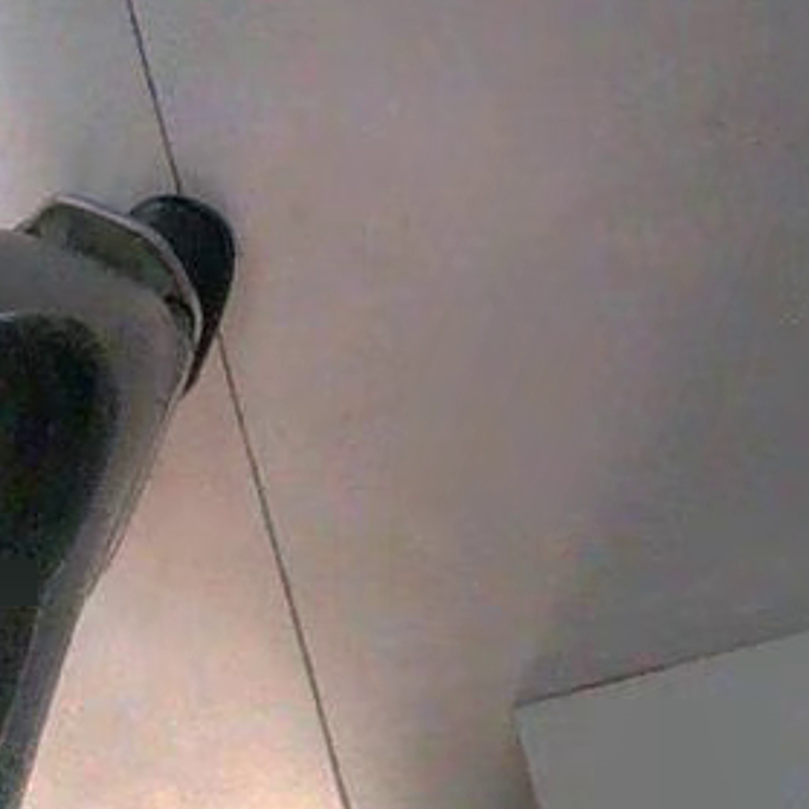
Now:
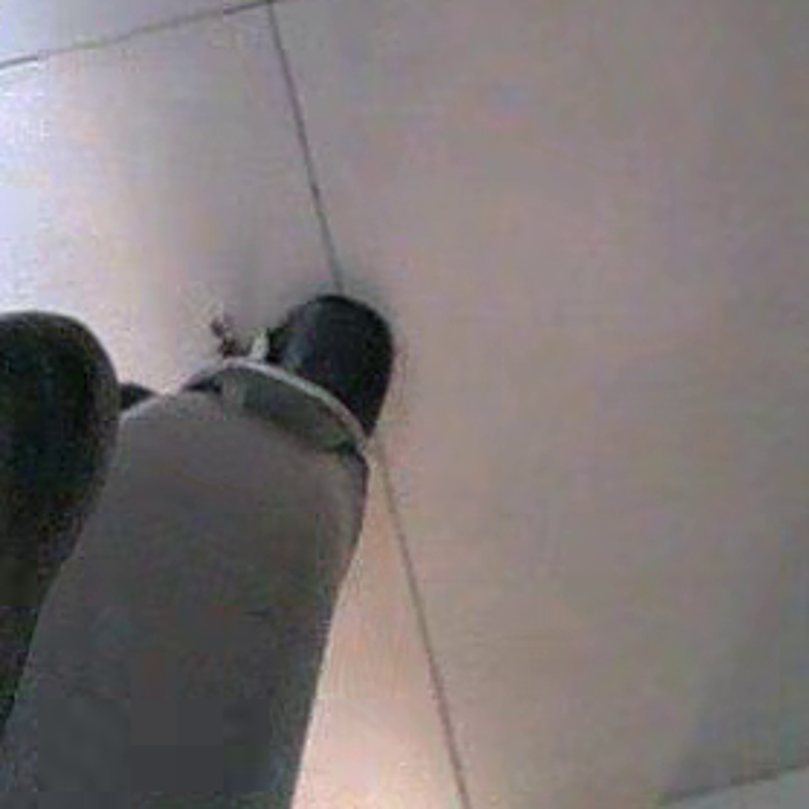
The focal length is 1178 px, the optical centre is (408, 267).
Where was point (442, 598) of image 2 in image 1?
[291, 504]
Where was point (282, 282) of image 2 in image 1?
[118, 183]
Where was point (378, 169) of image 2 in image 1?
[216, 66]
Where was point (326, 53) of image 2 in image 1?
out of view
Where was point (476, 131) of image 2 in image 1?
[316, 27]
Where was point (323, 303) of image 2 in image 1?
[161, 203]
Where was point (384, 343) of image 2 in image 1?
[224, 246]
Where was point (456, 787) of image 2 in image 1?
[311, 693]
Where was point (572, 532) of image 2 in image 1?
[422, 435]
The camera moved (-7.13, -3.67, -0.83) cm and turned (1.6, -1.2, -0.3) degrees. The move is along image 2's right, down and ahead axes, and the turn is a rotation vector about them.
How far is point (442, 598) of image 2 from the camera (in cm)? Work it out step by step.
Match in image 1: (291, 504)
Lens distortion: small
Without the rotation = (291, 504) rotated by (-1.6, 1.2, 0.3) degrees = (314, 537)
Disparity in x = 314 - 442 = -128 px
Pixels from centre = 314 - 408 = -94 px
Depth = (focal length * move right - pixels from centre * move ahead) / disparity = (1178 * (-7.13) - (-94) * (-0.83)) / (-128) = (-8399.14 - 78.02) / (-128) = -8477.16 / (-128) = 66.2 cm
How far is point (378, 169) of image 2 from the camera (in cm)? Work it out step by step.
Match in image 1: (216, 66)
Lens distortion: small
Without the rotation = (216, 66) rotated by (-1.6, 1.2, 0.3) degrees = (243, 99)
Disparity in x = 243 - 378 = -135 px
Pixels from centre = 243 - 408 = -165 px
Depth = (focal length * move right - pixels from centre * move ahead) / disparity = (1178 * (-7.13) - (-165) * (-0.83)) / (-135) = (-8399.14 - 136.95) / (-135) = -8536.09 / (-135) = 63.2 cm
